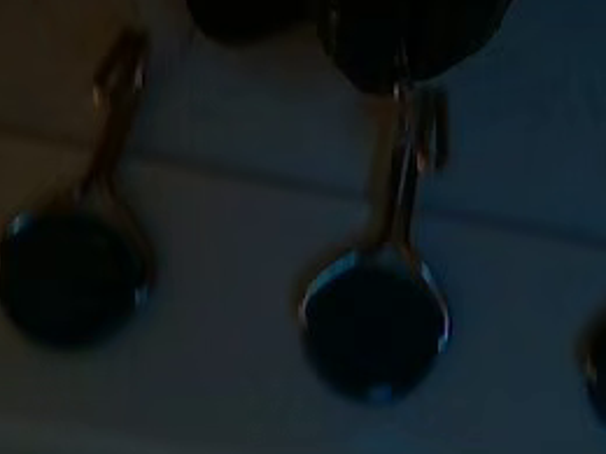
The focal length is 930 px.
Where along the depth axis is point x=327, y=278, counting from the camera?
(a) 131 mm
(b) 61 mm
a

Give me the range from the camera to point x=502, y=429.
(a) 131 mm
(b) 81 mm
a

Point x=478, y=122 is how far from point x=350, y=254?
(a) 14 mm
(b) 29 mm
b

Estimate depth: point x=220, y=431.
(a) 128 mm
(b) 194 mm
a

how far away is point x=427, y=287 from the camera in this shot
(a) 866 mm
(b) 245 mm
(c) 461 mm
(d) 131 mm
d

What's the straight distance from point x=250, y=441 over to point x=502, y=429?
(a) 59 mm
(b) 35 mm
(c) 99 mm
b

